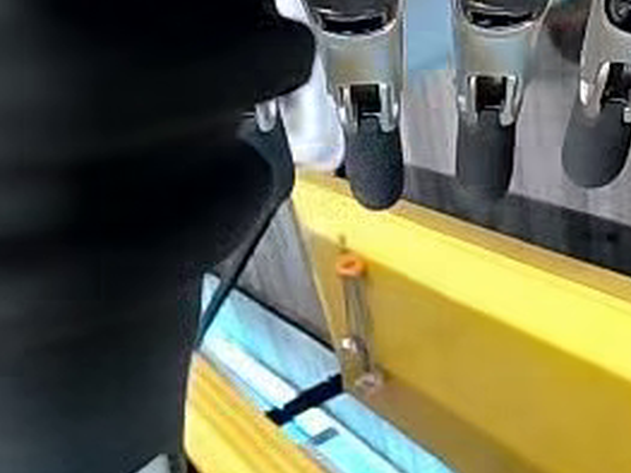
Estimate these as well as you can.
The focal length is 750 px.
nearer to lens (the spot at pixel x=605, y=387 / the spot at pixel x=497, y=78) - The spot at pixel x=497, y=78.
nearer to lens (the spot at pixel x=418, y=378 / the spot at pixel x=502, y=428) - The spot at pixel x=502, y=428.
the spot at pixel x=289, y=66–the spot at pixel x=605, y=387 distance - 63.3 cm.
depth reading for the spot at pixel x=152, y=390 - 6.5 cm.
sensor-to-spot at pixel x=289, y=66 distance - 6.6 cm.
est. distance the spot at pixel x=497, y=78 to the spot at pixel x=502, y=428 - 70.7 cm.
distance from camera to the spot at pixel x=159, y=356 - 6.4 cm.
